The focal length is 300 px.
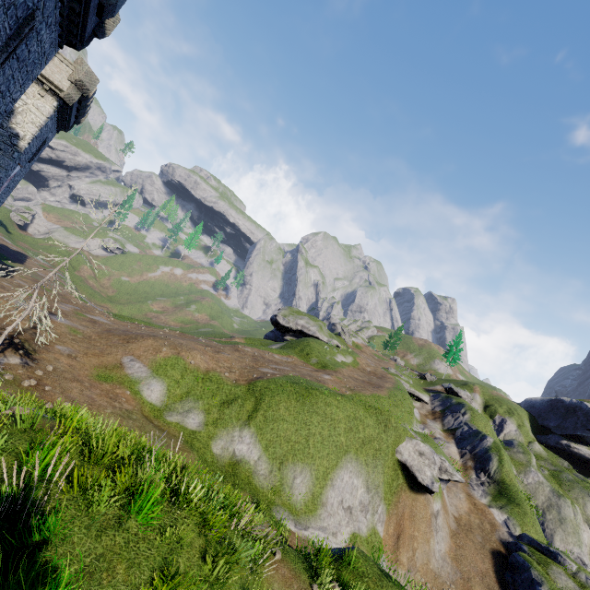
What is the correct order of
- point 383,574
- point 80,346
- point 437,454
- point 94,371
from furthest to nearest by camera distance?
point 437,454 > point 80,346 > point 94,371 > point 383,574

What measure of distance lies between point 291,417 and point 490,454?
23192 mm

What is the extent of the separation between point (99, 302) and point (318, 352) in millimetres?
54692

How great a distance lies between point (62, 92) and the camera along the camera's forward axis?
22.4 metres

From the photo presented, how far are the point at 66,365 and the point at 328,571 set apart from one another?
51.6 ft

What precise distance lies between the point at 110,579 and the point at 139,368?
15679 millimetres

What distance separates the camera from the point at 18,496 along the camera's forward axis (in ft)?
17.2

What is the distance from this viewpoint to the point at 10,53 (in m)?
10.3

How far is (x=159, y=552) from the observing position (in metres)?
5.69

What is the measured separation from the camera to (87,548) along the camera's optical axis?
16.6 feet

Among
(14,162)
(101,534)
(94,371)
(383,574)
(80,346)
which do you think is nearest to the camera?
(101,534)

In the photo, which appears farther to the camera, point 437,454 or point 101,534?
point 437,454

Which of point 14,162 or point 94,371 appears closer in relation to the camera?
point 94,371

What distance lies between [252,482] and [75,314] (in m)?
18.6

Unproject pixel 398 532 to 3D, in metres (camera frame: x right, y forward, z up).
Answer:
(6.49, 18.45, -14.85)

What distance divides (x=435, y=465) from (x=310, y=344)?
21590 mm

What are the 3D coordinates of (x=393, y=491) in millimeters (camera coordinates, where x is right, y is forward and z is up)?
(6542, 19656, -13114)

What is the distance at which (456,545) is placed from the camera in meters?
19.8

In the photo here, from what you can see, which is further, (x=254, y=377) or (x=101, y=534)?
(x=254, y=377)

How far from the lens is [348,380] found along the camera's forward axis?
31453mm

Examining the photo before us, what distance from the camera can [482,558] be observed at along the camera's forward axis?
1955cm

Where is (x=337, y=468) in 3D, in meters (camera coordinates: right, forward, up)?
(2.73, 18.80, -11.07)

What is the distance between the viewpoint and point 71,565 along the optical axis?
479 cm
